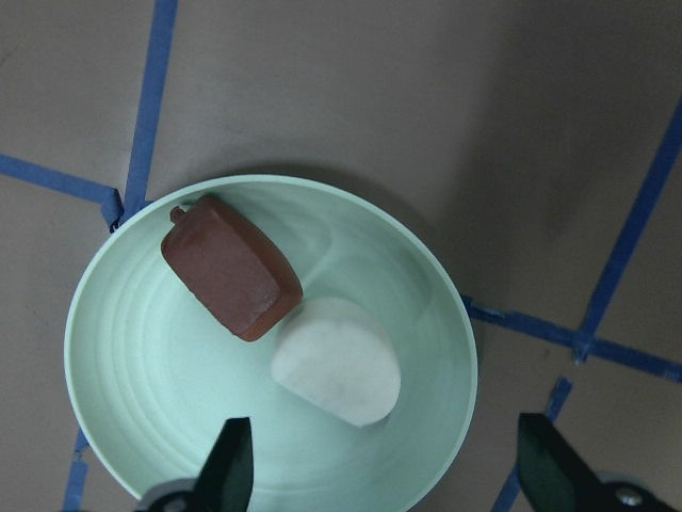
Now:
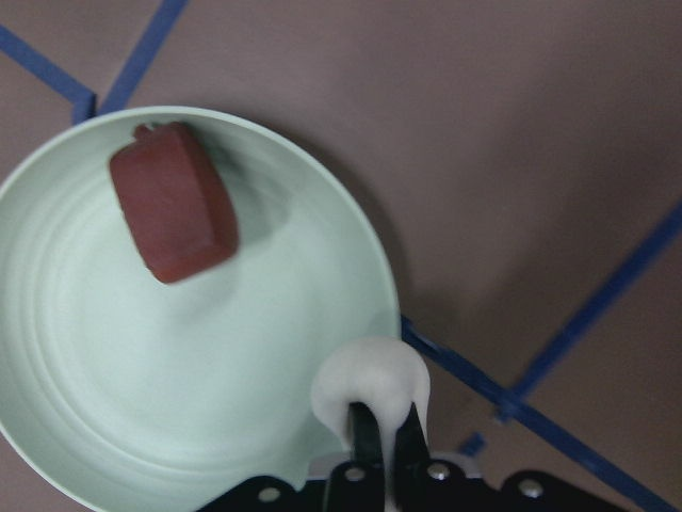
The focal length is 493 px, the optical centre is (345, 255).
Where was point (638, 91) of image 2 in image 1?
out of view
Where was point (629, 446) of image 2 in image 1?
out of view
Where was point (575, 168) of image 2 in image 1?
out of view
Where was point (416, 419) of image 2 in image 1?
on the gripper
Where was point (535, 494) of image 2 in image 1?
on the gripper
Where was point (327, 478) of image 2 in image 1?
on the gripper
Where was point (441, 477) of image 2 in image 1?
on the gripper
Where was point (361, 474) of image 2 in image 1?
on the gripper
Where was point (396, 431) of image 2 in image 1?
on the gripper
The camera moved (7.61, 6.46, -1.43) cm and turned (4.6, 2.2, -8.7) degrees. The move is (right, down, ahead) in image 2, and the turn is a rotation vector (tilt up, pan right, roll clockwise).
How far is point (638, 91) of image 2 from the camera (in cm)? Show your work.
Match in image 1: out of view, so can't triangulate
Estimated depth ≈ 23.3 cm
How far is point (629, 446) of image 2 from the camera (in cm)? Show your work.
Match in image 1: out of view, so can't triangulate
Estimated depth ≈ 26.3 cm
